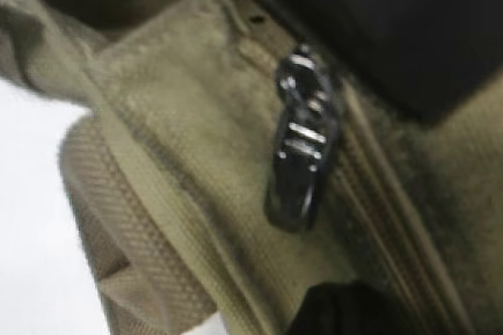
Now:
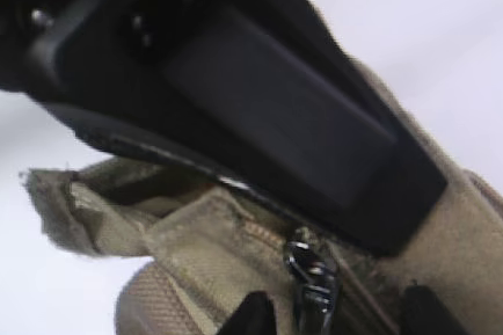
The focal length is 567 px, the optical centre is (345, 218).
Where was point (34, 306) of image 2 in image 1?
[17, 146]
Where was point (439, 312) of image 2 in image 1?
on the gripper
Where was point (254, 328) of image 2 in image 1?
on the gripper
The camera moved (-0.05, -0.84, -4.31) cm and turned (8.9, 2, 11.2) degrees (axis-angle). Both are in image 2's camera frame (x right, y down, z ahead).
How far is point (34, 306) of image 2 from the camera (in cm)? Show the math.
Same point in image 1: (17, 146)
Lens distortion: small
With the camera's turn undone = (17, 146) rotated by (-8.9, -2, -11.2) degrees = (-10, 302)
Shift in x = -10 - 34 = -44 px
Pixels from centre = -10 - 345 = -355 px
Depth = (focal length · move right - pixels from centre · move ahead) / shift = (567 · (-0.05) - (-355) · (-4.31)) / (-44) = (-28.35 - 1530.05) / (-44) = -1558.4 / (-44) = 35.4 cm
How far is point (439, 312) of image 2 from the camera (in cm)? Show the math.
Same point in image 1: it moves with the camera, so can't triangulate
Depth ≈ 10.4 cm
